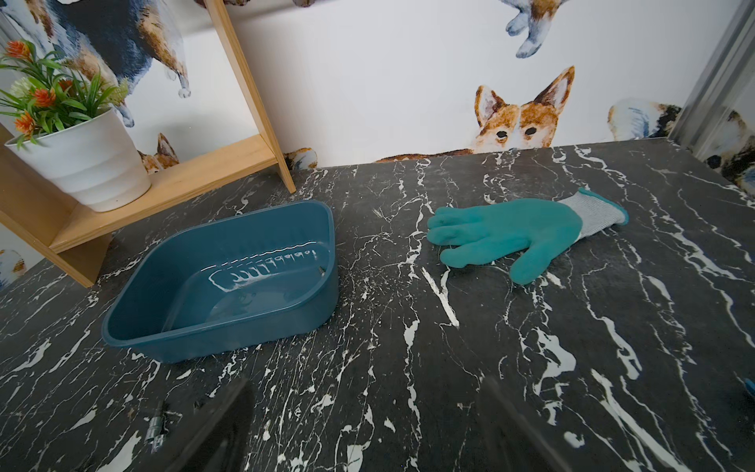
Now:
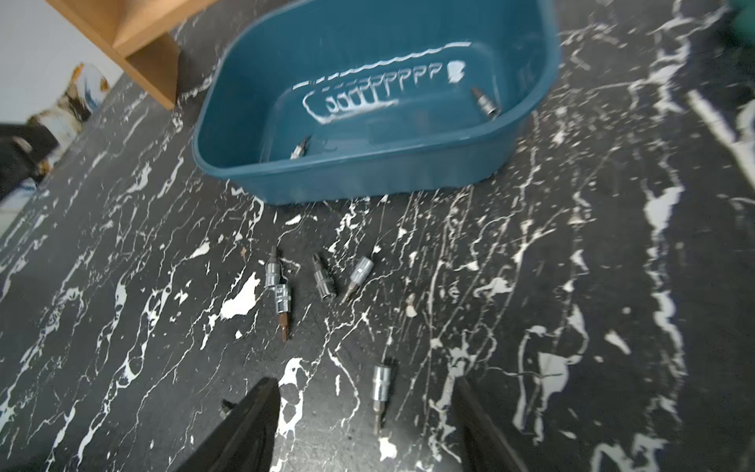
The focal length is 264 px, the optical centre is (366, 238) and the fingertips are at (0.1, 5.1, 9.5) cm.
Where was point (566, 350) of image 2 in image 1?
[362, 439]
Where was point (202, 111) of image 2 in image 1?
[121, 292]
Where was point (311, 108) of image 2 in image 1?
[216, 282]
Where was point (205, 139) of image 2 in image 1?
[116, 315]
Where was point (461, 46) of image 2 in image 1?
[315, 243]
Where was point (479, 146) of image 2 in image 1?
[307, 306]
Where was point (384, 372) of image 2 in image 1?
out of view
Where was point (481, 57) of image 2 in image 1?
[324, 249]
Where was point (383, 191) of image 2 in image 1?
[257, 342]
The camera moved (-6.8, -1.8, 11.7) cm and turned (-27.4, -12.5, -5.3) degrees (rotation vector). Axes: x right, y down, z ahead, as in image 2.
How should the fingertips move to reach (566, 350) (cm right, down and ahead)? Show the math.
Same point in image 1: (362, 439)
Lens distortion: small
Corrected for the turn = (362, 439) rotated by (27.4, 12.5, 5.3) degrees = (406, 287)
Shift in x = 406 − 566 = -160 px
Pixels from centre = 406 − 366 = 40 px
Depth = (focal length × move right − pixels from centre × move ahead) / shift = (264 × (-6.8) − 40 × 11.7) / (-160) = (-1795.2 − 468) / (-160) = -2263.2 / (-160) = 14.1 cm
Right of the camera ≈ 10.7 cm
Down from the camera ≈ 5.6 cm
Offset = (right, down, depth) − fingertips = (10.7, 5.6, 14.1) − (0.1, 5.1, 9.5) = (10.6, 0.5, 4.6) cm
Would the fingertips close on that exact spot? no
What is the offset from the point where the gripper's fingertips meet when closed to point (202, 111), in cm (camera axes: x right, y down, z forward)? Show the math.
Same point in image 1: (121, 292)
Lens distortion: small, but non-square pixels can throw off triangulation
Depth ≈ 21.6 cm
Right of the camera ≈ -13.4 cm
Down from the camera ≈ -9.8 cm
Offset = (right, down, depth) − fingertips = (-13.4, -9.8, 21.6) − (0.1, 5.1, 9.5) = (-13.5, -14.9, 12.1) cm
Would the fingertips close on that exact spot? no
